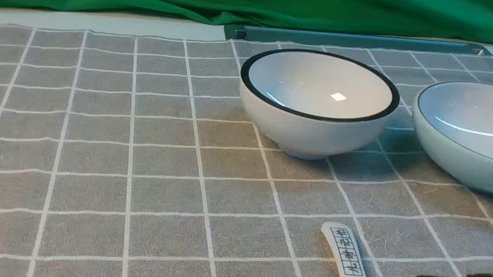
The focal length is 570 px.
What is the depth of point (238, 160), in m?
0.410
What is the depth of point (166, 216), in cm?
35.0
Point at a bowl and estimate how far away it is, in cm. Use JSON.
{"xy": [320, 99], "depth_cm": 44.7}
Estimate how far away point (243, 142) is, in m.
0.430
